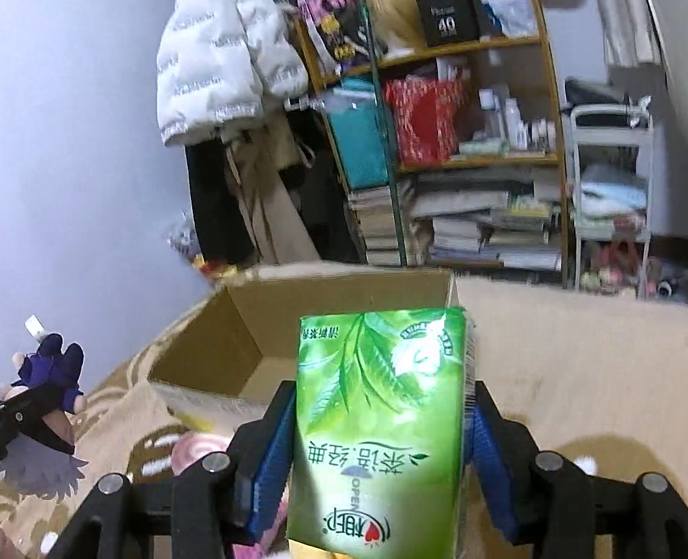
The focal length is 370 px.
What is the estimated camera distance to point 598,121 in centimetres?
59.3

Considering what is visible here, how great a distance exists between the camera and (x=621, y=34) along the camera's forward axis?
606mm

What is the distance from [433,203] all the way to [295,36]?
0.68m

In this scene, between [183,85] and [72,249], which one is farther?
[72,249]

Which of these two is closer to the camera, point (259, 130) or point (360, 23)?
point (360, 23)

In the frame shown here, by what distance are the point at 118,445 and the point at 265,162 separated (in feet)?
3.27

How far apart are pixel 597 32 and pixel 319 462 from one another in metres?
1.25

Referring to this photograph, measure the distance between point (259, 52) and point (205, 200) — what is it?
503 millimetres

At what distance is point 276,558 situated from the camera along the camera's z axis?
192 mm

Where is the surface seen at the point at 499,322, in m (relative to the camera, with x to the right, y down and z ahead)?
(0.173, 0.048, 0.391)

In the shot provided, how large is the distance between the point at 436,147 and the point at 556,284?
1.771 feet

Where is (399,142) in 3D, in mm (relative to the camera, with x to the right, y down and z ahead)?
(154, -397, 1022)

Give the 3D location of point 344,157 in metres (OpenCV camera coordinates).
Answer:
(-0.003, -0.364, 1.082)

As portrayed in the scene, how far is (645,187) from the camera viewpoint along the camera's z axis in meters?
0.68

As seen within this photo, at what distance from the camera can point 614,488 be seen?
2.25 inches

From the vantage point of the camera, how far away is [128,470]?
1.115 feet

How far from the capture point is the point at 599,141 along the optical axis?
1.981 ft

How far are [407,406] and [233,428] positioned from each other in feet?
0.75

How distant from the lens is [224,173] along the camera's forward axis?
3.753 feet

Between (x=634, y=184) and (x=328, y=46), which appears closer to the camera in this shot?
(x=634, y=184)

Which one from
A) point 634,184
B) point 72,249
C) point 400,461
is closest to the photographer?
point 400,461

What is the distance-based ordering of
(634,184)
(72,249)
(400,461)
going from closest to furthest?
(400,461)
(634,184)
(72,249)

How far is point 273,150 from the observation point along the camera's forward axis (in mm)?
1179
